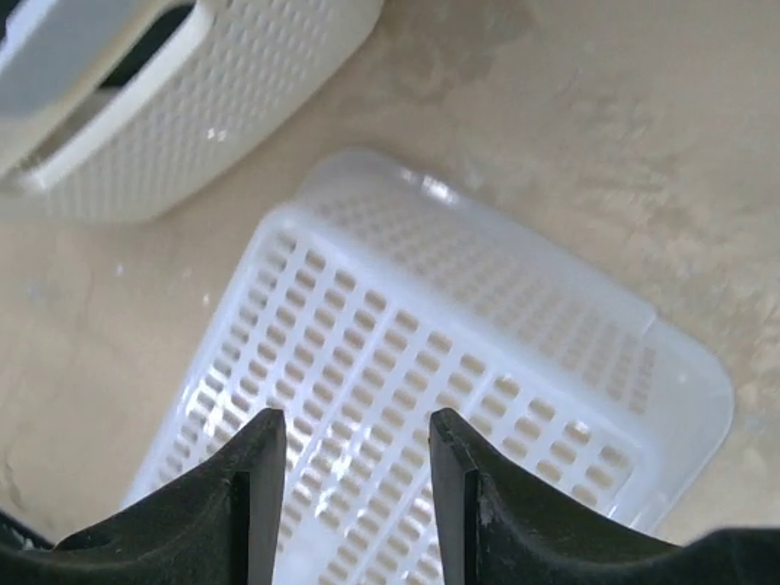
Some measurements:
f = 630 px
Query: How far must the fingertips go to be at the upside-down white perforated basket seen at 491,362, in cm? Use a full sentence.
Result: Distance from the claw tips to the upside-down white perforated basket seen at 491,362 is estimated at 11.2 cm.
